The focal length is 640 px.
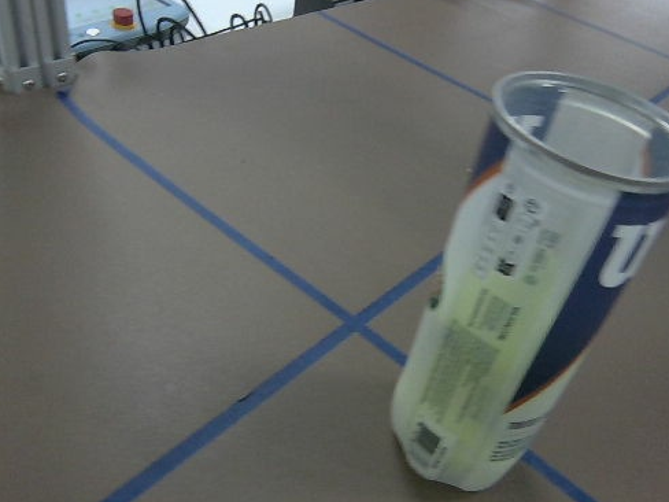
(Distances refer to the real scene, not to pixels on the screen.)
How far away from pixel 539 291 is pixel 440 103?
48.5 cm

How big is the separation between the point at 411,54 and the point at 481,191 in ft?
1.919

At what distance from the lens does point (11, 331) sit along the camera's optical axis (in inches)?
14.83

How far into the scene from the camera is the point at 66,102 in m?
0.573

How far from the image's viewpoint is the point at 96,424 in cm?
34.1

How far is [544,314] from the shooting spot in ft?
0.841

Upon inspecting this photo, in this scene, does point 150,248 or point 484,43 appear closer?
point 150,248

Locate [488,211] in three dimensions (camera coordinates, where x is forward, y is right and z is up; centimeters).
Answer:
(25.0, 6.1, 1.5)

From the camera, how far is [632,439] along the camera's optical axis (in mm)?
395

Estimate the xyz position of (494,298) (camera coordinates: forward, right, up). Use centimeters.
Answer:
(26.3, 6.6, -1.9)

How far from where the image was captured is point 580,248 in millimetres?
235

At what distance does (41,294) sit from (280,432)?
0.586 feet

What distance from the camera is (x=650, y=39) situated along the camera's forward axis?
994mm

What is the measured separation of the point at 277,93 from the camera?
65.4cm

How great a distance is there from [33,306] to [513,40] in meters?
0.732

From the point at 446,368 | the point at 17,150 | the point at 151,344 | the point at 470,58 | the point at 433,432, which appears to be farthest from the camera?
the point at 470,58

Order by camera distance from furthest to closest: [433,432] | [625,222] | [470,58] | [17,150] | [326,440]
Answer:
[470,58] > [17,150] > [326,440] > [433,432] > [625,222]

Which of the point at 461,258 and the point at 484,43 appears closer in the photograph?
the point at 461,258

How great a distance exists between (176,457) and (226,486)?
32 mm

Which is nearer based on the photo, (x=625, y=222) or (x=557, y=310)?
(x=625, y=222)

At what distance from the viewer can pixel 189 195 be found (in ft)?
1.655

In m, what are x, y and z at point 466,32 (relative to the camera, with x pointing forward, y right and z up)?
(0.882, 0.183, 0.302)

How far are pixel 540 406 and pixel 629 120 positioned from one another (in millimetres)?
134
